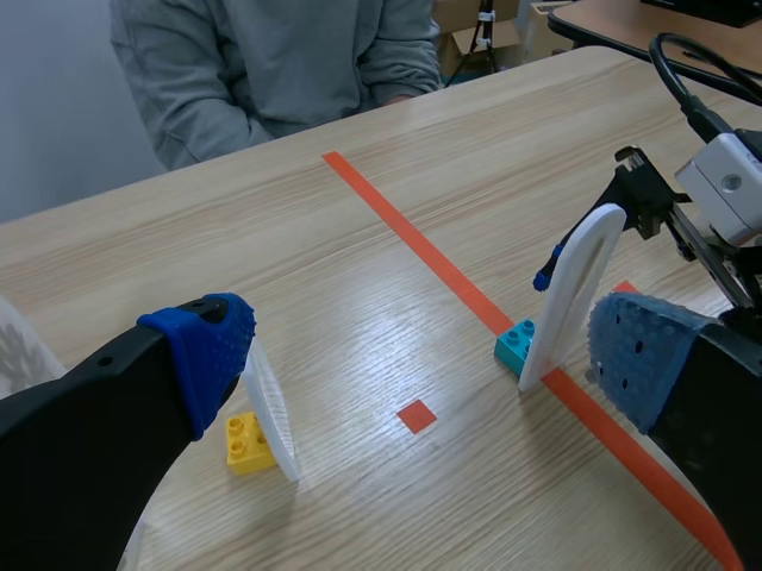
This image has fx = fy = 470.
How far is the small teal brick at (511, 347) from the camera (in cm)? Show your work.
Actual span ≈ 3.5 cm
Endpoints: (506, 365), (520, 321)
Span in the image = √((520 − 506)² + (365 − 321)²) = 46 px
Distance from the camera = focal length × actual span ÷ span in the image = 470 × 3.5 ÷ 46 = 35.8 cm
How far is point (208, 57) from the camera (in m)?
0.685
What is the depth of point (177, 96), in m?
0.682
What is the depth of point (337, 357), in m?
0.352
